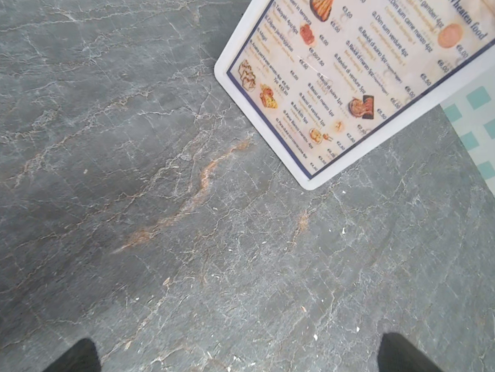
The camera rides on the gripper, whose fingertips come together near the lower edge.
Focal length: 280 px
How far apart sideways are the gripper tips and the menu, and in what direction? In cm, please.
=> 10.5 cm to the right
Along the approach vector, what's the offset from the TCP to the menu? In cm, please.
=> 18.9 cm
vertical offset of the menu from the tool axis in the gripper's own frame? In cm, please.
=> 10.1 cm up
